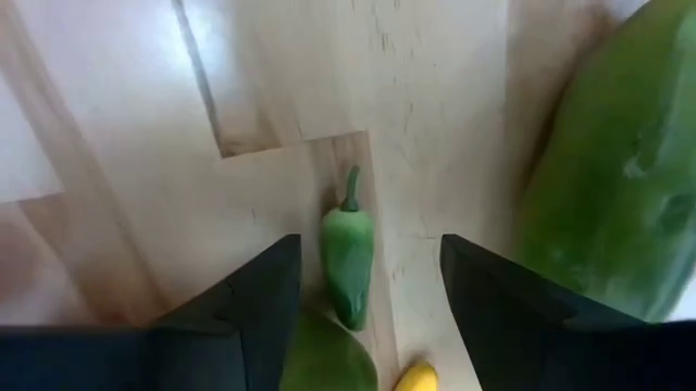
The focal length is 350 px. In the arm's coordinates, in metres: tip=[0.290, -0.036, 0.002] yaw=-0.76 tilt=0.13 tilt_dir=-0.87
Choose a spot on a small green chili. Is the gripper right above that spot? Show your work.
Small green chili: pixel (348, 255)
Spot straight below the gripper: (377, 246)
Offset right in the image ≈ -0.009 m
Offset up in the image ≈ 0.000 m
Image right, in the arm's axes = (cos(yaw), sin(yaw)) = (cos(-0.76), sin(-0.76)) = (0.725, -0.689)
Image up, in the arm's axes = (-sin(yaw), cos(yaw)) = (0.689, 0.725)
Move = offset right · image right + offset up · image up = -0.009 · (0.725, -0.689) + 0.000 · (0.689, 0.725) = (-0.007, 0.006) m
Goal = tip + move = (0.290, -0.036) + (-0.007, 0.006) = (0.283, -0.030) m
Distance to move = √((-0.007)² + 0.006²) = 0.009 m
Lined up (within 0.02 m)? 0.009 < 0.02, so yes
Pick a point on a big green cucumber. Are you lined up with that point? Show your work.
Big green cucumber: pixel (620, 163)
Spot straight below the gripper: (377, 246)
Offset right in the image ≈ 0.060 m
Offset up in the image ≈ 0.032 m
Image right, in the arm's axes = (cos(yaw), sin(yaw)) = (cos(-0.76), sin(-0.76)) = (0.725, -0.689)
Image up, in the arm's axes = (-sin(yaw), cos(yaw)) = (0.689, 0.725)
Move = offset right · image right + offset up · image up = 0.060 · (0.725, -0.689) + 0.032 · (0.689, 0.725) = (0.066, -0.018) m
Goal = tip + move = (0.290, -0.036) + (0.066, -0.018) = (0.356, -0.054) m
Distance to move = √(0.066² + (-0.018)²) = 0.068 m
Lined up (within 0.02 m)? 0.068 ≥ 0.02, so no
